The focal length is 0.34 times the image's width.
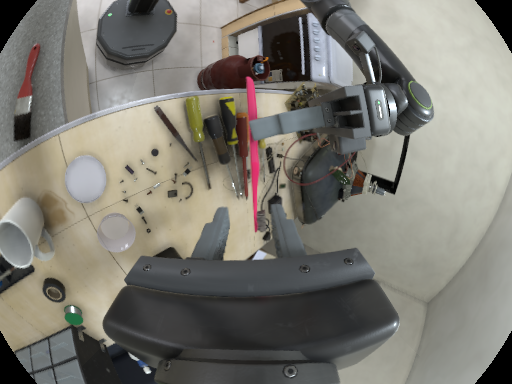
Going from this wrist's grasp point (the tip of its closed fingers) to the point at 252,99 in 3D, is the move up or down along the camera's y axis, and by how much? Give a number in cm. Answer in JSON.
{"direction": "up", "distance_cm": 11.5}

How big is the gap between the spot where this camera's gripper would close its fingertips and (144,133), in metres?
0.26

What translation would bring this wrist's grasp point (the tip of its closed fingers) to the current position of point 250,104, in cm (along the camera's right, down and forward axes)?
(0.0, -11.0, 0.1)

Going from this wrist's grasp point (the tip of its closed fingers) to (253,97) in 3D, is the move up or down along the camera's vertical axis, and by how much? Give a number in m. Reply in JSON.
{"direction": "up", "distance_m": 0.118}

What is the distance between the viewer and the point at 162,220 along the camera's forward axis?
1.146 ft

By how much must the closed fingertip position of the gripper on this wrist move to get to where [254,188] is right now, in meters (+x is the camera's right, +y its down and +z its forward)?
(0.004, -0.025, 0.037)

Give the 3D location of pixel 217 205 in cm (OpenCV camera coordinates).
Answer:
(-10.2, 3.6, 45.8)

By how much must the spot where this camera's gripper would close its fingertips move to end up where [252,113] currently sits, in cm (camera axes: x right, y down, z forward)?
(0.2, -10.1, 0.4)

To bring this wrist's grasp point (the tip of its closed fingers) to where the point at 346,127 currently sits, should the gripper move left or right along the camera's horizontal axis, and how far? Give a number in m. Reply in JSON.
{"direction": "right", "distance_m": 0.090}

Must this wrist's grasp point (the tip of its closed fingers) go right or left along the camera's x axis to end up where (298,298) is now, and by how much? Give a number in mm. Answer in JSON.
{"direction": "right", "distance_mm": 20}

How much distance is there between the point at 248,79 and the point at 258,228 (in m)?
0.17

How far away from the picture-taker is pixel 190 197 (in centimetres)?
38.8

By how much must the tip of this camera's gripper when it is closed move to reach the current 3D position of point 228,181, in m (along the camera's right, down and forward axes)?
(-0.067, -0.049, 0.298)

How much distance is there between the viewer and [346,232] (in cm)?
192.6

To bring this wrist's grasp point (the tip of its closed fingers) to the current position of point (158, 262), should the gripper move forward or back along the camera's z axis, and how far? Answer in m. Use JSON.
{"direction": "back", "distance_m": 0.092}

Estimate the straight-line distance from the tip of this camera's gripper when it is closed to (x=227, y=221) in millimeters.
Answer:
24

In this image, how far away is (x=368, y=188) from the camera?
663mm

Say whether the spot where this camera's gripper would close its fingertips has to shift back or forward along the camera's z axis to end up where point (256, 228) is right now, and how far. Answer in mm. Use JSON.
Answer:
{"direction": "forward", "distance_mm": 54}
